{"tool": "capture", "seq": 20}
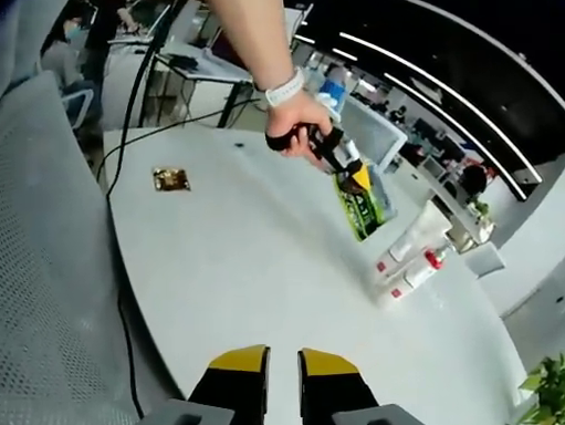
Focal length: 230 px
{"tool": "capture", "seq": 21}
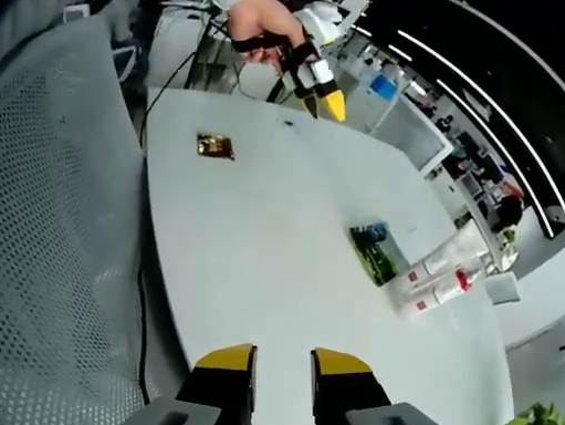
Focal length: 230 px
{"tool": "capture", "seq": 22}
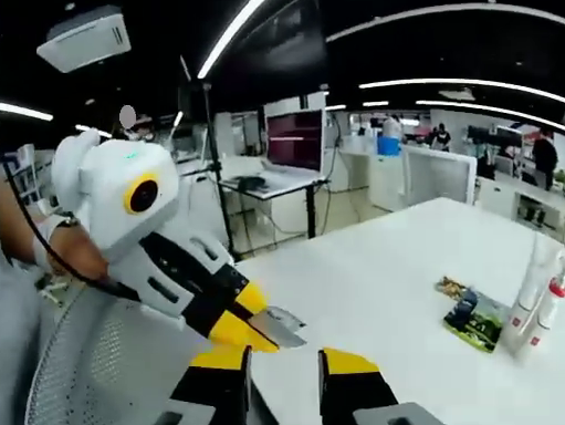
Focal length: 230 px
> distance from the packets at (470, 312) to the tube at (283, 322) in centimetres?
39.6 centimeters.
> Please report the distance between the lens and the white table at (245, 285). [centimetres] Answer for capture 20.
28.4 centimeters.
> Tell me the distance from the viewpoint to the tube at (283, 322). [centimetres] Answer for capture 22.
12.0 centimeters.
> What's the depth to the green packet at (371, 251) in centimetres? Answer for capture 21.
39.0 centimeters.
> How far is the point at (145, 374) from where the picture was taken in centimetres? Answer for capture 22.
23.7 centimeters.
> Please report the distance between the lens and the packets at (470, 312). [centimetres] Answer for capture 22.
29.1 centimeters.
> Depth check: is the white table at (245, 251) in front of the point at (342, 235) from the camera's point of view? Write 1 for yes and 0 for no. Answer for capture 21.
1
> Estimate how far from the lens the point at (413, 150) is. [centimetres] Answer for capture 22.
109.3 centimeters.
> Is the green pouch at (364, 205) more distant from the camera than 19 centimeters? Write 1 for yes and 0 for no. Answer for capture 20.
1
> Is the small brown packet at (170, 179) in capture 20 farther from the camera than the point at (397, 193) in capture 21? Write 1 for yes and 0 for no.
0
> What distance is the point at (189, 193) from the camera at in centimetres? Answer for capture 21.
28.6 centimeters.
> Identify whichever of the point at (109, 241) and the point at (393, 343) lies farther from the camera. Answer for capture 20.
The point at (393, 343).
